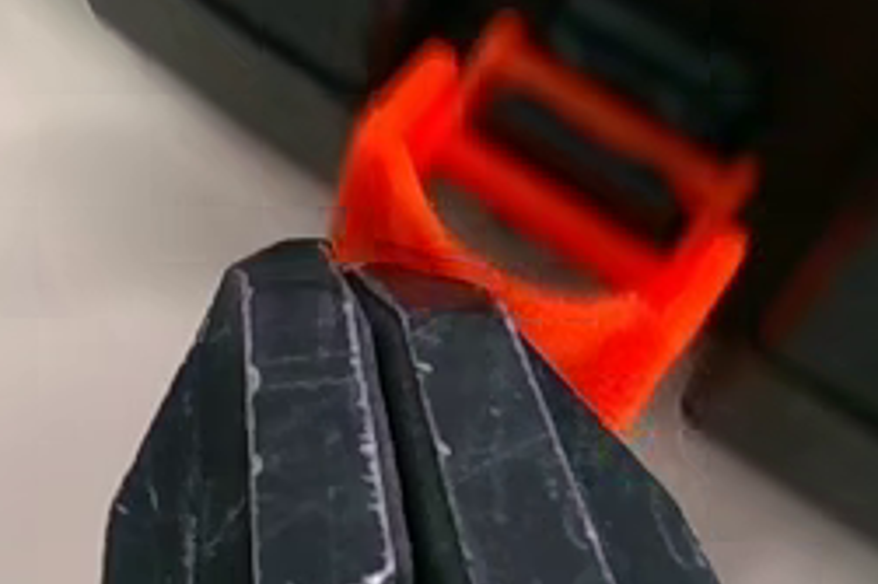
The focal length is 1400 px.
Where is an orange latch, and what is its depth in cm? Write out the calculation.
Location: (543, 194)
Opposite edges: (370, 102), (712, 314)
Size in pixels = √((712 - 370)² + (314 - 102)²) = 402 px
Real size ≈ 2.9 cm
Depth = focal length × real size / size in pixels = 1400 × 2.9 / 402 = 10.1 cm
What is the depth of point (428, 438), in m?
0.069
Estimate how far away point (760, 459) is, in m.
0.122
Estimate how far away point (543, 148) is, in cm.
10.4
